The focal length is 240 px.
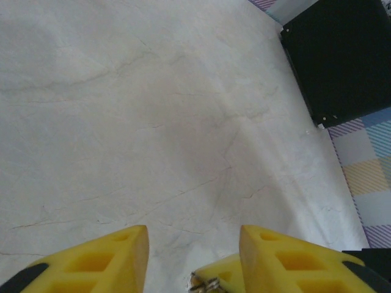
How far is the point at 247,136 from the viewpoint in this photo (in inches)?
15.40

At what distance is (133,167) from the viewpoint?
0.778ft

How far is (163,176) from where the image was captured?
0.847ft

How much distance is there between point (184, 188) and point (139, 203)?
6.0cm

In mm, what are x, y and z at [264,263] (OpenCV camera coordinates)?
(19, 31, 64)

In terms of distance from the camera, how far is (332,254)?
0.07 meters

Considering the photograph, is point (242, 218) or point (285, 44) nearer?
point (242, 218)

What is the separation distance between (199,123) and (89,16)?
17.8cm

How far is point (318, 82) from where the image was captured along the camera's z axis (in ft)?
1.96

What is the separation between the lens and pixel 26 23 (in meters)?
0.21

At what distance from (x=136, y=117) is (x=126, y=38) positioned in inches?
4.07

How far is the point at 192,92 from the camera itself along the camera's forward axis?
1.103 feet

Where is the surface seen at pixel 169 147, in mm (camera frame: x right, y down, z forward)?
(-26, 0, 276)

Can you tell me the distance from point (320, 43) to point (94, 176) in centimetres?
61.3

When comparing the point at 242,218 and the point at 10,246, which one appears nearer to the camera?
the point at 10,246

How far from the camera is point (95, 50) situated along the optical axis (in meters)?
0.25

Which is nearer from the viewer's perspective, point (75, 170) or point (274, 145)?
point (75, 170)
